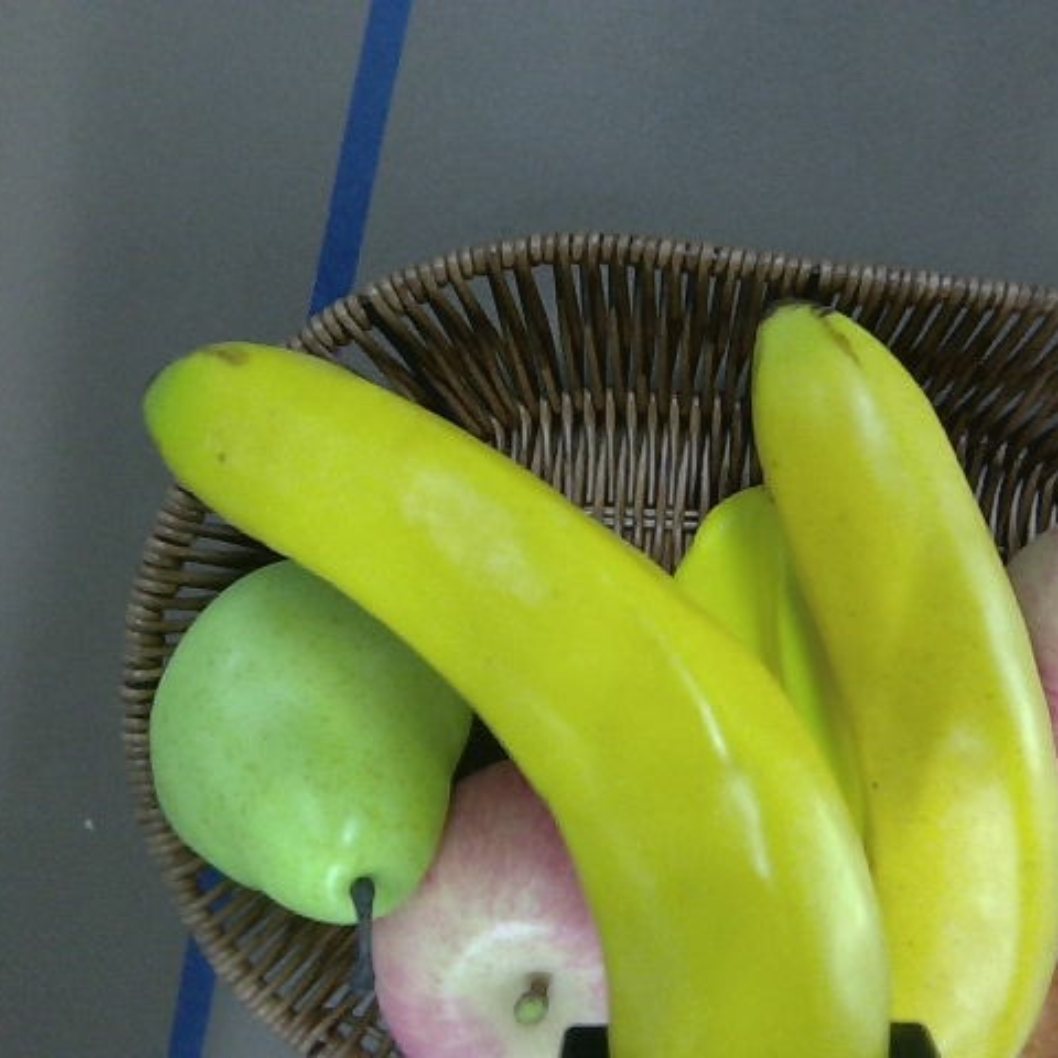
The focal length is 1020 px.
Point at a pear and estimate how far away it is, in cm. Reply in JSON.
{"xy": [281, 739], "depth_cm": 20.8}
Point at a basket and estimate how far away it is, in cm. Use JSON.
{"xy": [611, 287], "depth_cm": 24.6}
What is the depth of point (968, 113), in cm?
27.5
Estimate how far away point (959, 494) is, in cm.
20.0
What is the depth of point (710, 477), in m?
0.28
